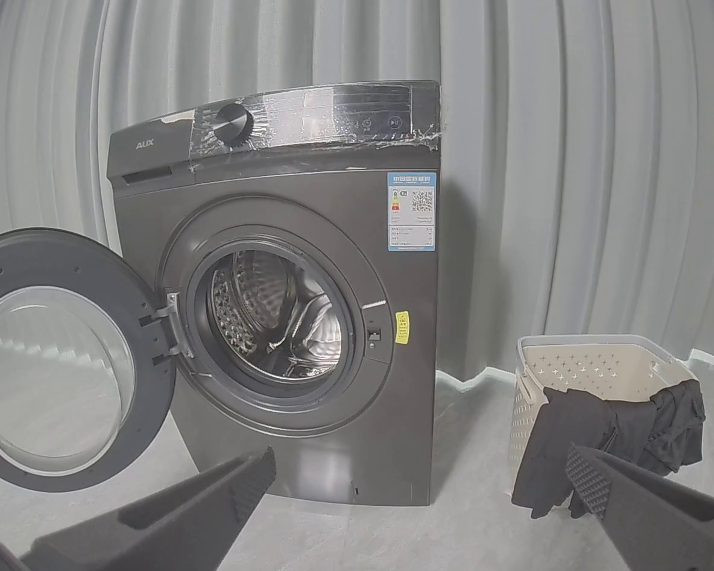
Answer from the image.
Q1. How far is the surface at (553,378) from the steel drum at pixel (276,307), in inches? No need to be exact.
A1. Estimated: 31 in.

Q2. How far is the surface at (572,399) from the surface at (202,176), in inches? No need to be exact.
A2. Estimated: 28 in.

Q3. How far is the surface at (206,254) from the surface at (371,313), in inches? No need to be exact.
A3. Estimated: 12 in.

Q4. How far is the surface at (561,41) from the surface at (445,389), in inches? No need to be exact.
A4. Estimated: 50 in.

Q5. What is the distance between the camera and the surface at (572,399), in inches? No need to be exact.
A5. 17 in or so.

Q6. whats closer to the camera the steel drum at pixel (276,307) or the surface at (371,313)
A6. The nearer one is the surface at (371,313).

